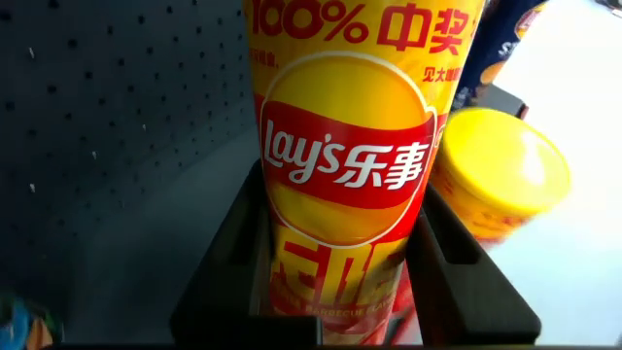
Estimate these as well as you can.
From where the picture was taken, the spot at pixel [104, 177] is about 28.8 cm away.
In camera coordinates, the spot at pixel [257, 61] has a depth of 8.2 cm.
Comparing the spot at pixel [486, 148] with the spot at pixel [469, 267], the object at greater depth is the spot at pixel [486, 148].
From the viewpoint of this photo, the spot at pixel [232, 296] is 7.0 cm away.
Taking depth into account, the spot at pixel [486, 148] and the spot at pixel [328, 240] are 13.0 cm apart.
